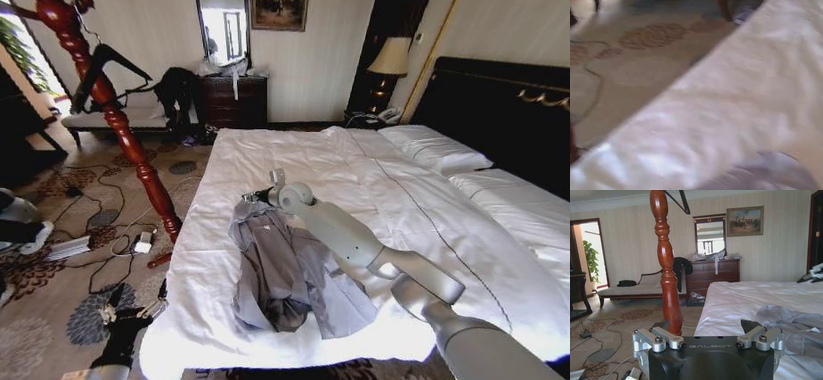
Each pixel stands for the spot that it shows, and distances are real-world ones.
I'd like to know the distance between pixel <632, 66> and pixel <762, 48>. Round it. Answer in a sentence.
I get 1.7 metres.

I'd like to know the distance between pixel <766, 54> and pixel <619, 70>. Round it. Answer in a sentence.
I get 1.7 metres.

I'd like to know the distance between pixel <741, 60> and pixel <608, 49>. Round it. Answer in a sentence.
I get 2.1 metres.

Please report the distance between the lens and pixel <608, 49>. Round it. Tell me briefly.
Estimated at 2.8 metres.

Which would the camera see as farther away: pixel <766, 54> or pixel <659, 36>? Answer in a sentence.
Pixel <659, 36> is further away.

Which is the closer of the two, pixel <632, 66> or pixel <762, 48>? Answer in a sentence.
Pixel <762, 48> is closer.

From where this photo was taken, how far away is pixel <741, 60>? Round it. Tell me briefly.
0.8 metres from the camera.

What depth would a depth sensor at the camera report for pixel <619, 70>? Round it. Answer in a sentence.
I'd estimate 2.4 metres.

